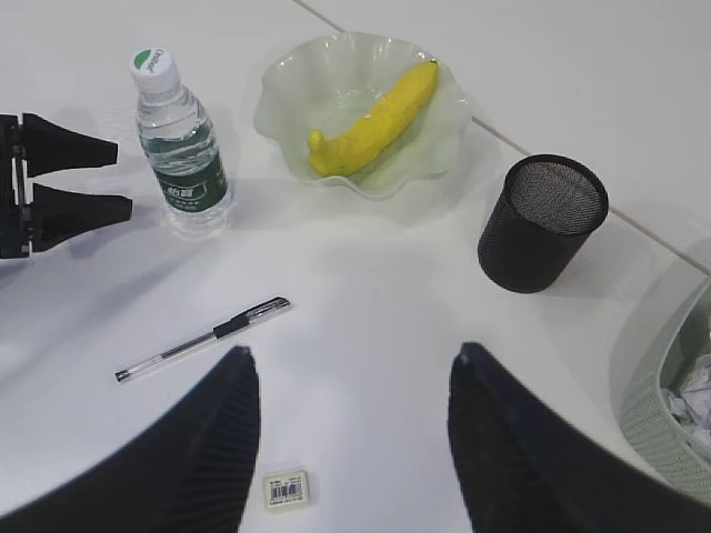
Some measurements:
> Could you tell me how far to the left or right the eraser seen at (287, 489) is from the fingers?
That's 4.5 cm left.
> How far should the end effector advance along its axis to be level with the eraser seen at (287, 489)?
19.5 cm along the approach axis.
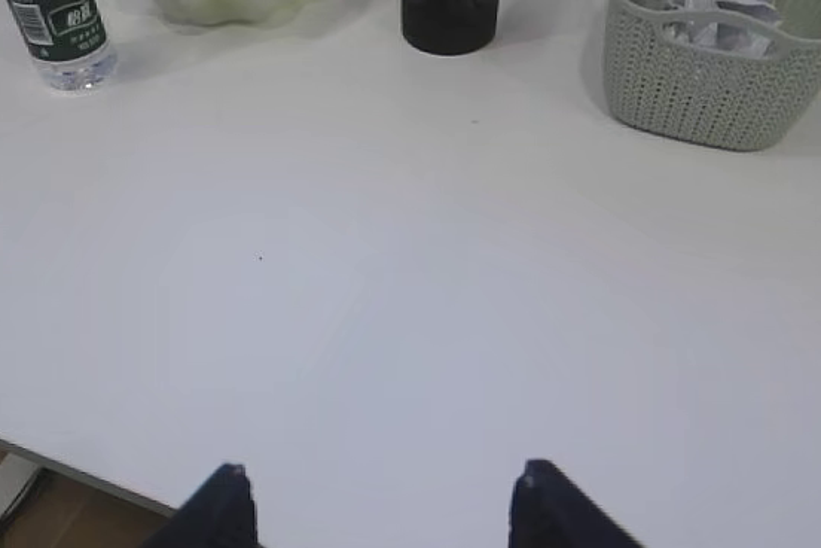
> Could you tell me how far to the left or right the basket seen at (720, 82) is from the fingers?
That's 22.5 cm right.
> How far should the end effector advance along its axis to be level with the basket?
38.5 cm along the approach axis.
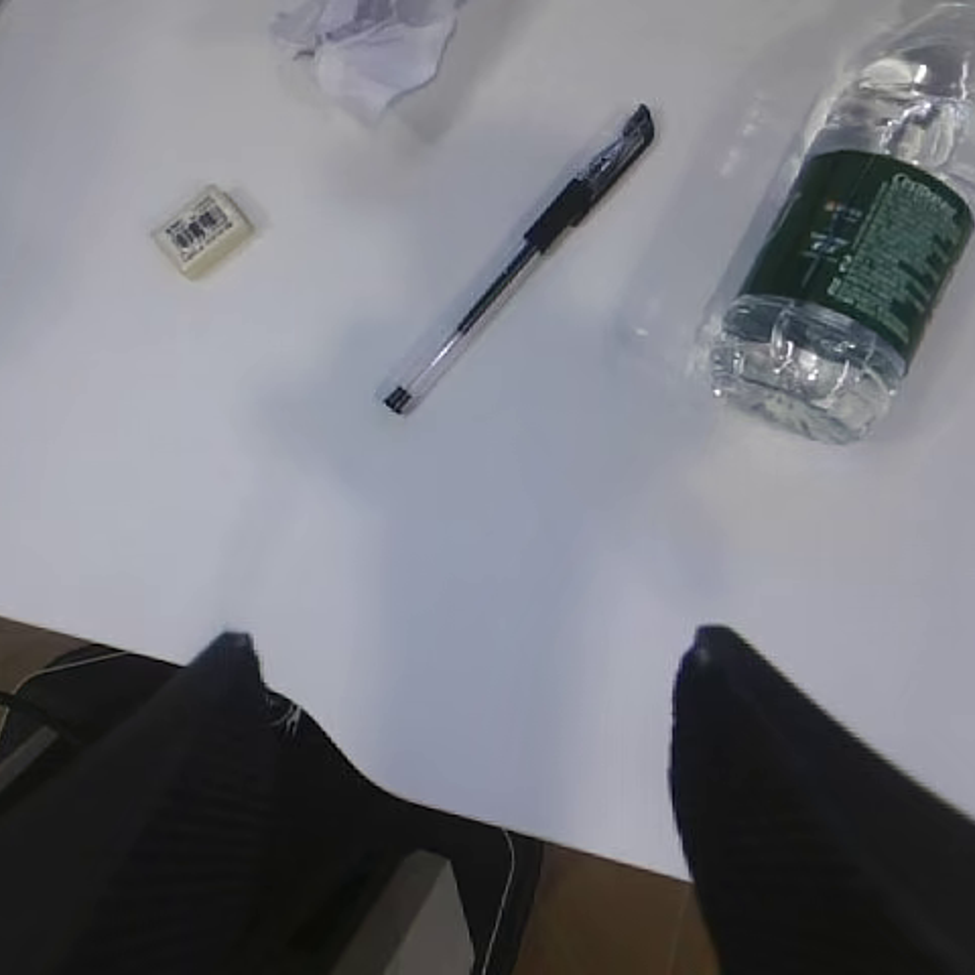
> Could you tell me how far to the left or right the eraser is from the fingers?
That's 9.6 cm left.
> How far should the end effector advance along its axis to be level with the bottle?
21.0 cm along the approach axis.
